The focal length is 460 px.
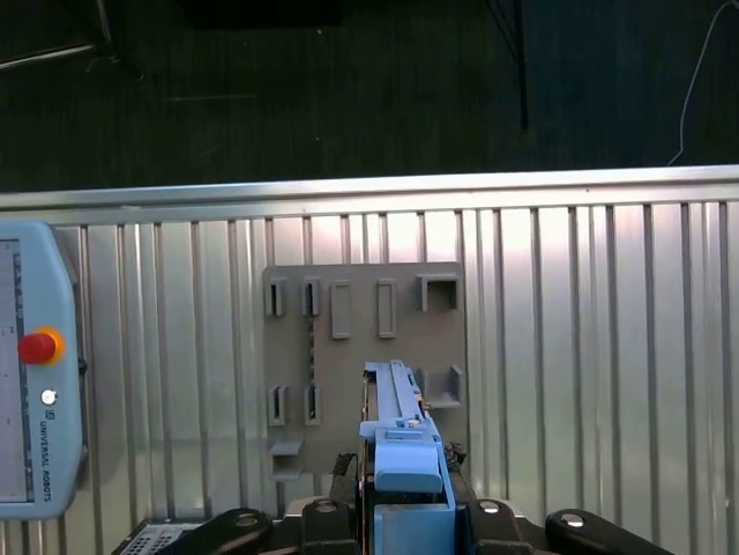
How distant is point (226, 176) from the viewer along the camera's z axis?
4.232 feet

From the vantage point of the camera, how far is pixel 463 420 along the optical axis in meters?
0.48

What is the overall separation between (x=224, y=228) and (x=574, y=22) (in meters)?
1.29

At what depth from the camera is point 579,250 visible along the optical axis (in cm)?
47.8

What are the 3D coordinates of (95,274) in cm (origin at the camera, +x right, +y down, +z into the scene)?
(-28.9, -1.0, 48.1)

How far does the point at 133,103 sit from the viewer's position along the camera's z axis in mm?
1290

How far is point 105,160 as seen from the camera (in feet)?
4.25

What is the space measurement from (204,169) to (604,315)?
1.14 meters

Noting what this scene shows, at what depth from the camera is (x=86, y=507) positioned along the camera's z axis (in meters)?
0.48

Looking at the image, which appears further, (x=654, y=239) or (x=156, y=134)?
(x=156, y=134)

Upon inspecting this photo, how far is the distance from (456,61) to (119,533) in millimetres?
1302

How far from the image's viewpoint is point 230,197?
1.567 feet

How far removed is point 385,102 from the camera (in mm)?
1283

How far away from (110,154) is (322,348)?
1158 millimetres

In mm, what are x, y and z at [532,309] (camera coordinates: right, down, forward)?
(173, 27, 479)

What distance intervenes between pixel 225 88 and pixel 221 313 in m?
1.02

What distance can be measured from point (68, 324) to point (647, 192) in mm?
600

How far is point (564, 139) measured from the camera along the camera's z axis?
1.28 m

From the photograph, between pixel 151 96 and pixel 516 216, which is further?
pixel 151 96

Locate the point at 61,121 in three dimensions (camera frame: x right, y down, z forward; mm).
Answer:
(-875, -462, 1293)

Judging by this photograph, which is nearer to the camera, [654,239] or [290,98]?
[654,239]
